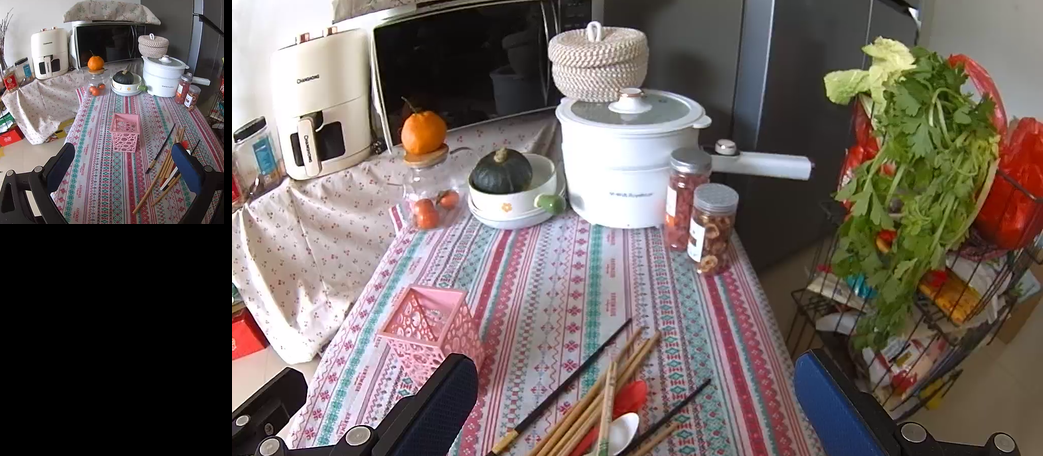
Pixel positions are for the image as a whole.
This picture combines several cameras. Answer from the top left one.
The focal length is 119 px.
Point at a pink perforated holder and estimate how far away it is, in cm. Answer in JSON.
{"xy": [125, 134], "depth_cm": 30.6}
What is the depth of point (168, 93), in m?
0.577
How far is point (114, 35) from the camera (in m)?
0.598
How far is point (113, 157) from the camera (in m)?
0.342
